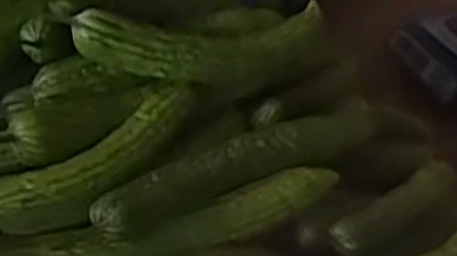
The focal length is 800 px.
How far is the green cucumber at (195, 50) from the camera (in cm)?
75.4
